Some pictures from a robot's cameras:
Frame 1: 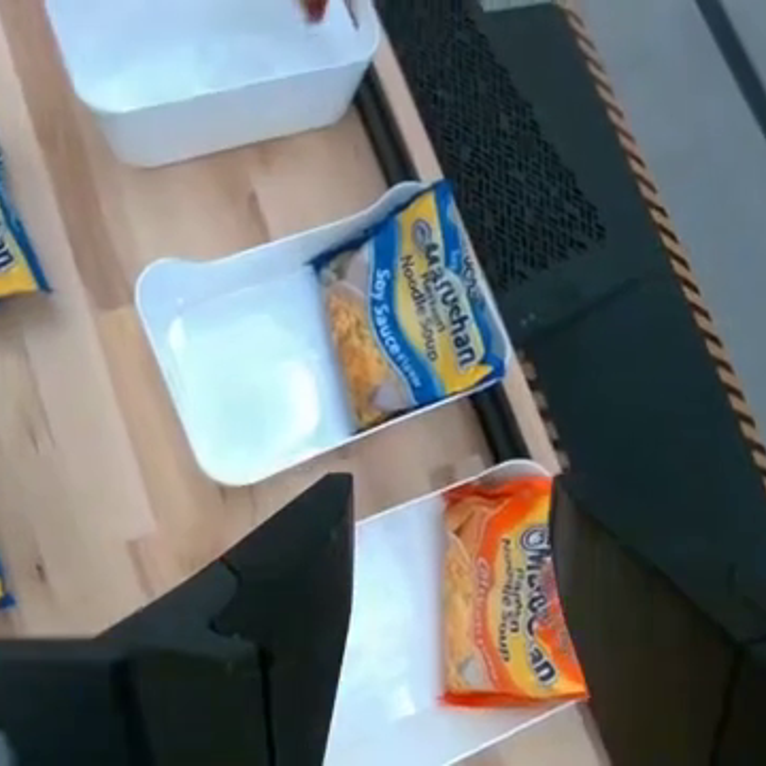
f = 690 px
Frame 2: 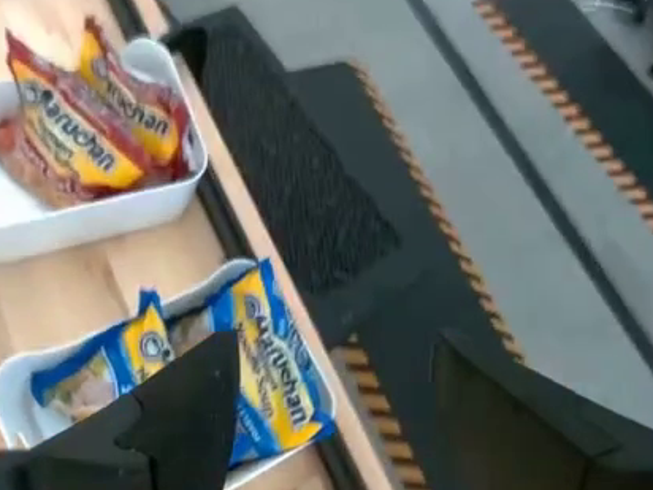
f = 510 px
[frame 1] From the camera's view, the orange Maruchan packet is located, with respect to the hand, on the right.
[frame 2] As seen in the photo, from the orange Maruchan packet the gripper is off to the right.
